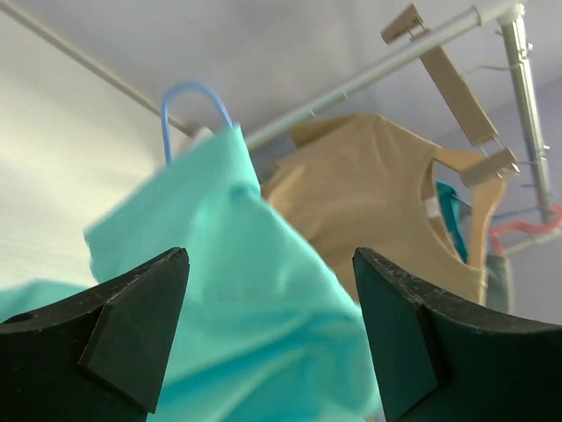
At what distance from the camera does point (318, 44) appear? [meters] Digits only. 0.597
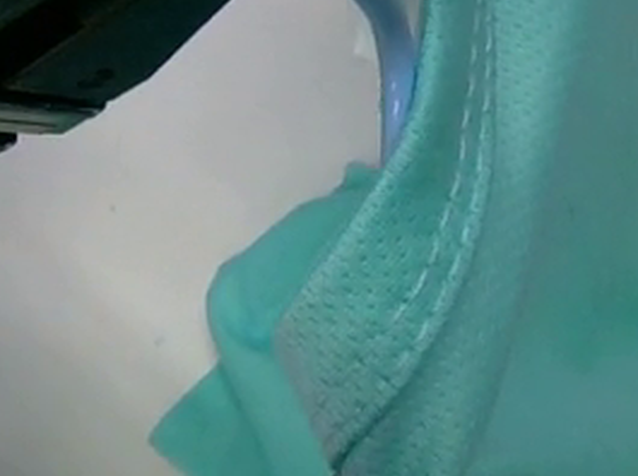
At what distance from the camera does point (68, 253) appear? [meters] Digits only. 0.496
